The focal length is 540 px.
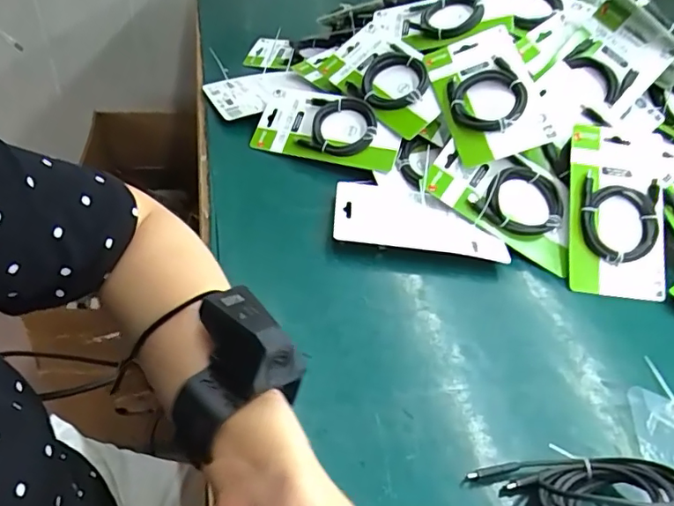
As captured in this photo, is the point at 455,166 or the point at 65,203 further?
the point at 455,166

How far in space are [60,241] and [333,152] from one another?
0.39 meters

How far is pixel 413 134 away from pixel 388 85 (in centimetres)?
8.6

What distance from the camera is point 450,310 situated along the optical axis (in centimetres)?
51.2

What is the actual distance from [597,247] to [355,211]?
9.85 inches

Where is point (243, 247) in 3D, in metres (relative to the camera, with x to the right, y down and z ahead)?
(-0.096, -0.006, 0.550)

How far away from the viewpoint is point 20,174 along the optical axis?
0.27 metres

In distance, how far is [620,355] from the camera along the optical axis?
1.653 feet

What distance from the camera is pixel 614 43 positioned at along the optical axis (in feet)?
2.13

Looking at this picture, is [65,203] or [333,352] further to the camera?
[333,352]

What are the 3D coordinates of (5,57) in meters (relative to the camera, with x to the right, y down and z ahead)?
(-0.596, -0.351, 0.936)

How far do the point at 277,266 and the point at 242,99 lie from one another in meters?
0.26

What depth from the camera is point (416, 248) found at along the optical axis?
0.56m

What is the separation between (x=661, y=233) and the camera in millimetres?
572

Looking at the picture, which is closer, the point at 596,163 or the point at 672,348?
the point at 672,348

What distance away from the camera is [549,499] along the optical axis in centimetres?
37.3

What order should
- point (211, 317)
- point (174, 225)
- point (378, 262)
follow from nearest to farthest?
point (211, 317) < point (174, 225) < point (378, 262)

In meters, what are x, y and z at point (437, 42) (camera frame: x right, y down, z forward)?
(0.121, -0.255, 0.663)

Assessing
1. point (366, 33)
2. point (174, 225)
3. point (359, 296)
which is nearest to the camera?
point (174, 225)

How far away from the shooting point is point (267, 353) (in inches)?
9.91

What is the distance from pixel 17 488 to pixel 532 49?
26.51 inches

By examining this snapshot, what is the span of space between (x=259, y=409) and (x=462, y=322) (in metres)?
0.27

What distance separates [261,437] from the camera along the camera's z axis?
10.45 inches
